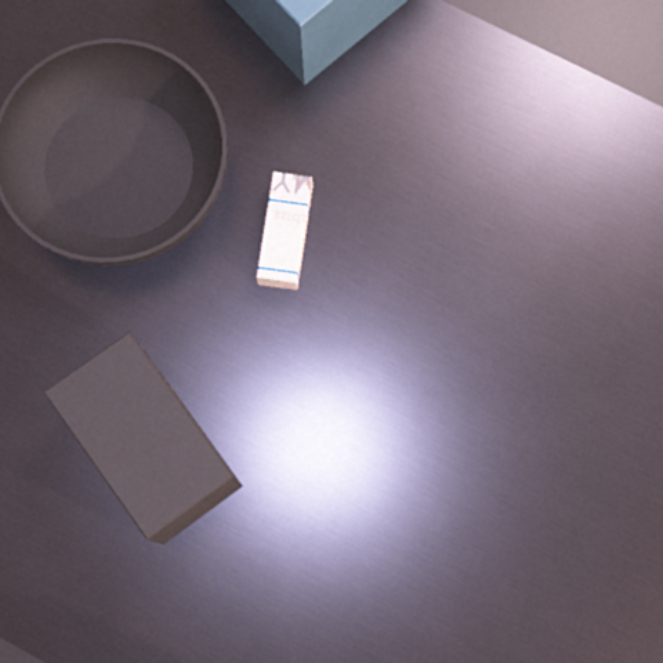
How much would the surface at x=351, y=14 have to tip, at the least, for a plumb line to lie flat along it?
0°.

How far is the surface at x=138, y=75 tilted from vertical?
46°.

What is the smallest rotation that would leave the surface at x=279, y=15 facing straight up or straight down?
89°.

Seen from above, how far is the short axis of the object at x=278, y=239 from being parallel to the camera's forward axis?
82°.

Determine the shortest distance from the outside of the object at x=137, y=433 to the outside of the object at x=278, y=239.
62 mm.

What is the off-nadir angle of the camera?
12°.

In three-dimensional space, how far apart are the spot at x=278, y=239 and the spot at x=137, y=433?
119 mm.

